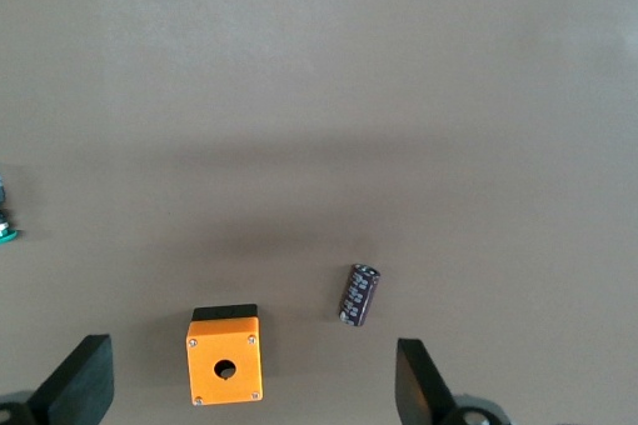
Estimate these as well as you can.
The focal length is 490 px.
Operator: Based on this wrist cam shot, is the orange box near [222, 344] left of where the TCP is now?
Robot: yes
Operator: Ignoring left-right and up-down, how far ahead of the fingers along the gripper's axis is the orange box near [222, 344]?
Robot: about 12.1 inches
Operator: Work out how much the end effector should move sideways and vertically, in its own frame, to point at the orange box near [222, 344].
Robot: left by 2.2 inches, down by 5.8 inches
